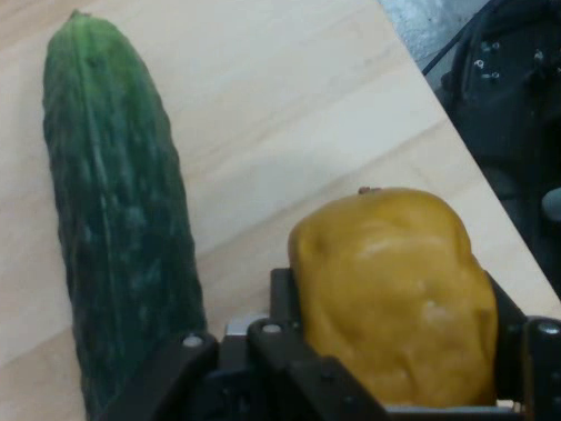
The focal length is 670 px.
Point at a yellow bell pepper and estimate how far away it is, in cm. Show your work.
Position in the image: (396, 294)
Edges: (298, 297), (508, 297)
Size in the image = 508 - 298 = 210 px
Actual size ≈ 4.8 cm
Depth = focal length · actual size / size in the image = 670 · 4.8 / 210 = 15.3 cm
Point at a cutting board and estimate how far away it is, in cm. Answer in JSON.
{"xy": [279, 61], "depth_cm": 24.1}
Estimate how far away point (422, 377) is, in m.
0.140
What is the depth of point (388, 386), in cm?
14.0
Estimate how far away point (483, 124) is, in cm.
77.5
